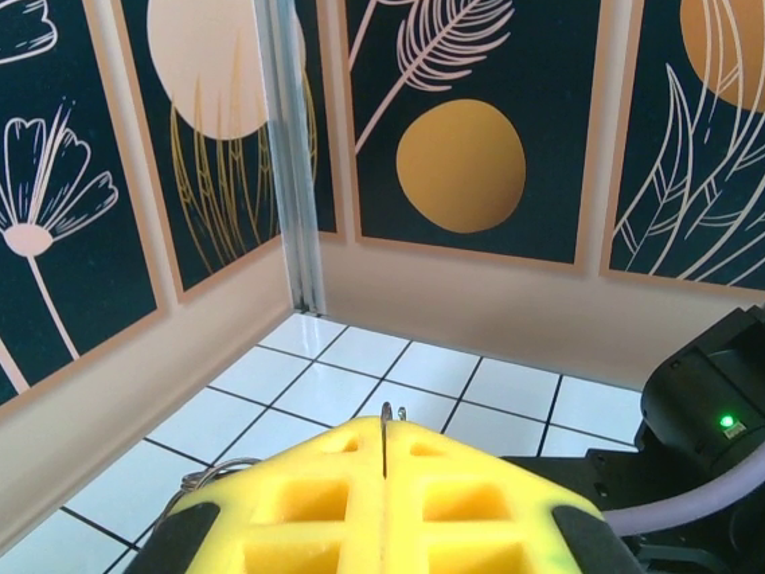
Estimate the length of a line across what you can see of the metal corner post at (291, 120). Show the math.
Actual size: about 5.4 cm
Endpoints: (268, 123), (305, 119)
Apparent size = sqrt((305 - 268)^2 + (123 - 119)^2) = 37 px
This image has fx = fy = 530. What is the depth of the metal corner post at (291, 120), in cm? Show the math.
Distance = focal length * actual size / apparent size = 530 * 5.4 / 37 = 77.4 cm
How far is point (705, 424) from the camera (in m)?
0.204
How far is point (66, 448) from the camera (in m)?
0.535
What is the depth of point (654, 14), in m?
0.544
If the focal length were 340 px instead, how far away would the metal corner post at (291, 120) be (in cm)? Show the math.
Distance = focal length * actual size / apparent size = 340 * 5.4 / 37 = 49.6 cm
